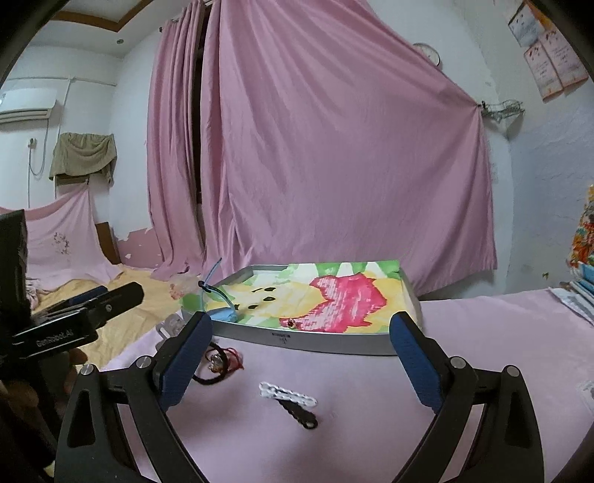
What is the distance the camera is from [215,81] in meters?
1.040

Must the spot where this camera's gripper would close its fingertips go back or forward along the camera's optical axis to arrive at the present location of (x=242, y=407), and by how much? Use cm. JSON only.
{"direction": "forward", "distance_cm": 5.0}

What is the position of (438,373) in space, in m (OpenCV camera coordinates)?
(0.048, 0.042, 0.060)

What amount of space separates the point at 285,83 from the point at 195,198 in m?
0.938

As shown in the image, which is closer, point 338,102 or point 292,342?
point 292,342

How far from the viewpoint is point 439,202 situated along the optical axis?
0.924 m

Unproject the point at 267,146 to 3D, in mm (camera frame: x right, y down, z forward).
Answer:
(-160, -525, 1071)

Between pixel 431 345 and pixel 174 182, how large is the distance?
163.9cm

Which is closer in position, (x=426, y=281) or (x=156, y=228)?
(x=426, y=281)

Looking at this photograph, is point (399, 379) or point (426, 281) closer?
point (399, 379)

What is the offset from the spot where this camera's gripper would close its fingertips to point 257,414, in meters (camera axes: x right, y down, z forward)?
(-0.040, 0.117, 0.042)

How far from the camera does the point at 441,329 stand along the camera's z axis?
0.260 meters

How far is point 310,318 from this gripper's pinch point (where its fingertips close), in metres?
0.218

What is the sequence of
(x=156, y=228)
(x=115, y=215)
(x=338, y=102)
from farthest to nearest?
1. (x=115, y=215)
2. (x=156, y=228)
3. (x=338, y=102)

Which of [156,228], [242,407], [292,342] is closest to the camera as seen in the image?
[242,407]

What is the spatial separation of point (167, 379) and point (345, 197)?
107.0 cm

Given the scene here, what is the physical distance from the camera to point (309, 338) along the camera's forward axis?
251 mm

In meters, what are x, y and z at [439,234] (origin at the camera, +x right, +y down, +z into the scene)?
(0.659, -0.073, 0.932)

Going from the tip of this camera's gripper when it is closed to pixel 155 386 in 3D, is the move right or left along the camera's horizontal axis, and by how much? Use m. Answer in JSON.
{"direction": "left", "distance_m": 0.051}

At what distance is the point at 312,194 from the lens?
1082mm

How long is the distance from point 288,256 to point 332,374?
881 millimetres

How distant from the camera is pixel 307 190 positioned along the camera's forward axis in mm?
1083

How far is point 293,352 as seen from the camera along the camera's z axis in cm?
26.3

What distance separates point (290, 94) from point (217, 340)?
1.216 meters

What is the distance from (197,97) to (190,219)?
89.0cm

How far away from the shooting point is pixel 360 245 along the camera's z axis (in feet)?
3.492

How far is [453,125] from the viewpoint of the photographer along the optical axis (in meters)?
0.821
